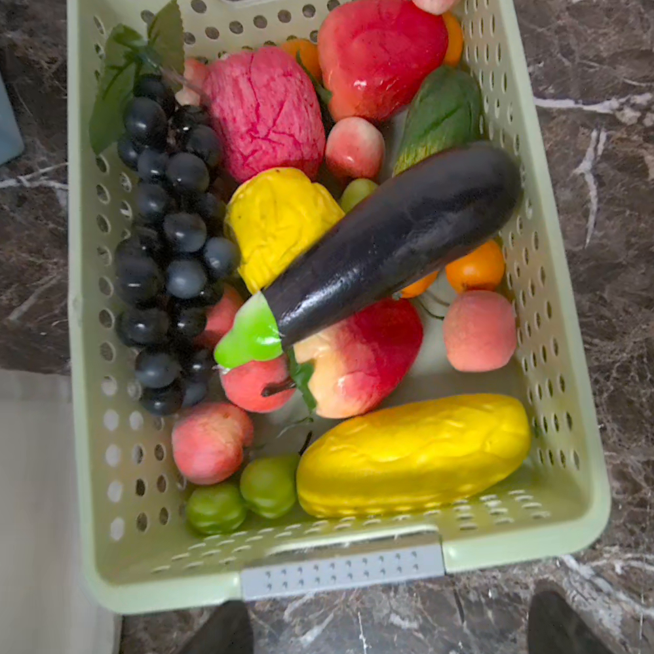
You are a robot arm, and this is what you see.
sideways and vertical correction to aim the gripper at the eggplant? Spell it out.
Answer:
zero centimetres to the right; five centimetres up
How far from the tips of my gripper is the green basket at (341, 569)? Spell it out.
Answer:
eight centimetres
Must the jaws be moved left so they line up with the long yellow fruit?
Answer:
no
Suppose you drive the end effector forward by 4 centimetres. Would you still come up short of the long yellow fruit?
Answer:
yes
